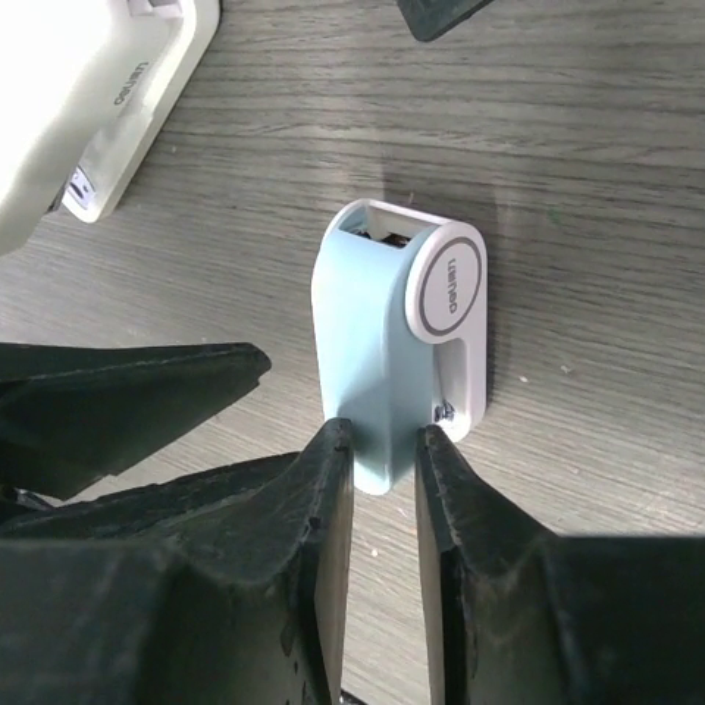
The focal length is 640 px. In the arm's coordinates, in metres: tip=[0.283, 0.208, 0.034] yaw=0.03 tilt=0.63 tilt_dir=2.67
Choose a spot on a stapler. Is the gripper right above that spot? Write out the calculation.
Stapler: pixel (69, 74)
Spot straight below the gripper: (443, 378)
Error right in the picture ≈ -0.070 m
Error up in the picture ≈ 0.074 m
Picture right, in the arm's axes = (cos(yaw), sin(yaw)) = (cos(0.03), sin(0.03)) = (1.000, 0.030)
Picture up, in the arm's axes = (-sin(yaw), cos(yaw)) = (-0.030, 1.000)
Move = error right × picture right + error up × picture up = -0.070 × (1.000, 0.030) + 0.074 × (-0.030, 1.000) = (-0.072, 0.072) m
Goal = tip + move = (0.283, 0.208) + (-0.072, 0.072) = (0.211, 0.280) m
Distance to move = √((-0.072)² + 0.072²) = 0.102 m
Lined up (within 0.02 m)? 0.102 ≥ 0.02, so no
